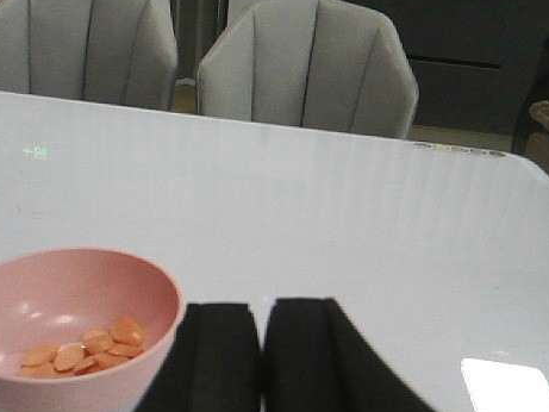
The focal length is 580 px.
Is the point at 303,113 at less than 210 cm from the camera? Yes.
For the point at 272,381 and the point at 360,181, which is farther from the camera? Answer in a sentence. Of the point at 272,381 and the point at 360,181, the one sitting further away is the point at 360,181.
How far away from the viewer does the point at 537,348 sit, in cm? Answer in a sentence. The distance from the camera to the point at 537,348 is 46.8 cm.
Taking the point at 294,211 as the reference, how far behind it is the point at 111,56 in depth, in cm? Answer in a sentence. The range offset of the point at 111,56 beyond the point at 294,211 is 70.7 cm.
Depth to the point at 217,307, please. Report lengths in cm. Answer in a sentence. In camera coordinates, the point at 217,307 has a depth of 11.0 cm.
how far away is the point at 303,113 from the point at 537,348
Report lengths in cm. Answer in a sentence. The real-world distance between the point at 537,348 and the point at 303,113 is approximately 95.0 cm.
